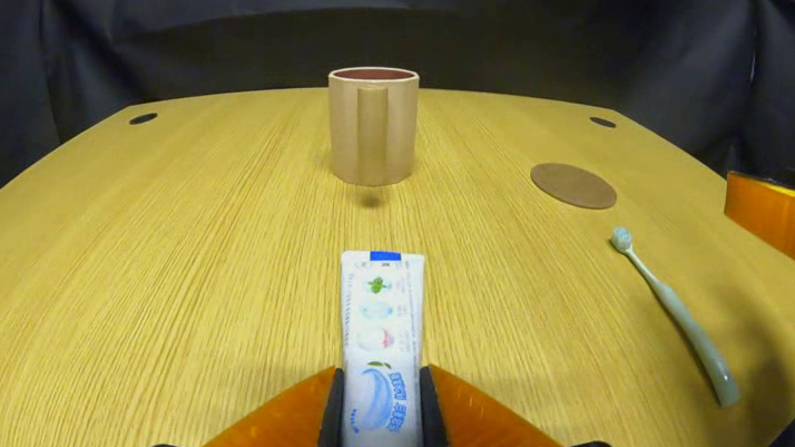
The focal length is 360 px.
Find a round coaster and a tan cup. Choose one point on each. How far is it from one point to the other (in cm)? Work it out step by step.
Round coaster: at (579, 187), depth ≈ 30.8 cm
Tan cup: at (371, 90), depth ≈ 23.8 cm
Difference across the image ≈ 21.0 cm
Depth difference = 30.8 − 23.8 = 7.0 cm
Distance = √(difference across the image² + depth difference²) = √(21.0² + 7.0²) = 22.1 cm
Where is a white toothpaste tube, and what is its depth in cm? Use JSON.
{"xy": [381, 438], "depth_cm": 11.0}
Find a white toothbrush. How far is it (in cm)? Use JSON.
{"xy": [668, 302], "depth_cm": 17.6}
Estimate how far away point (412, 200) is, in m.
0.278
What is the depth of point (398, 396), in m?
0.125
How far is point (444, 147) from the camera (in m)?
0.369
